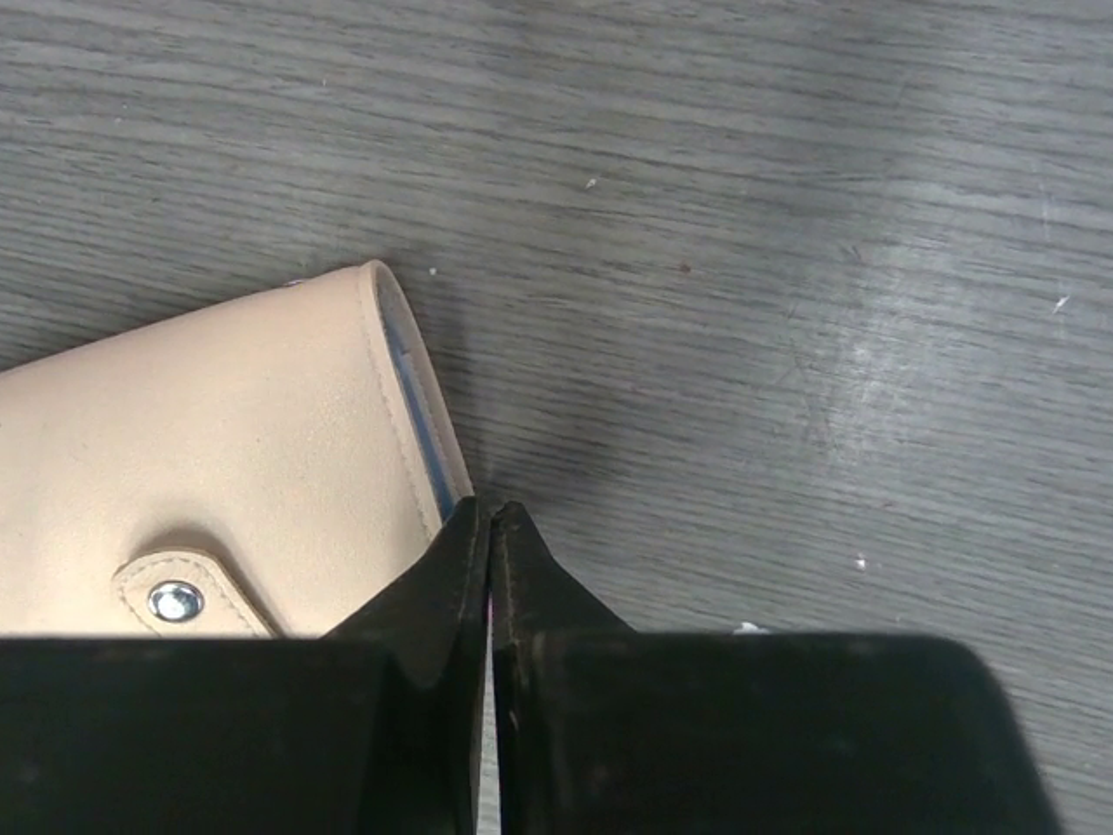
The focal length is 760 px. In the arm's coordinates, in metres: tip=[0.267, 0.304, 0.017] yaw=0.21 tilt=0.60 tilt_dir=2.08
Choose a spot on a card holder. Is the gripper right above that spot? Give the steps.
Card holder: at (186, 482)
Where the gripper would land: (492, 508)
Offset right in the picture ≈ -0.051 m
Offset up in the picture ≈ 0.011 m
Picture right, in the arm's axes = (cos(yaw), sin(yaw)) = (cos(0.21), sin(0.21)) = (0.978, 0.208)
Picture up, in the arm's axes = (-sin(yaw), cos(yaw)) = (-0.208, 0.978)
Move = offset right × picture right + offset up × picture up = -0.051 × (0.978, 0.208) + 0.011 × (-0.208, 0.978) = (-0.052, 0.000) m
Goal = tip + move = (0.267, 0.304) + (-0.052, 0.000) = (0.215, 0.304) m
Distance to move = √((-0.052)² + 0.000²) = 0.052 m
Lined up (within 0.02 m)? 0.052 ≥ 0.02, so no
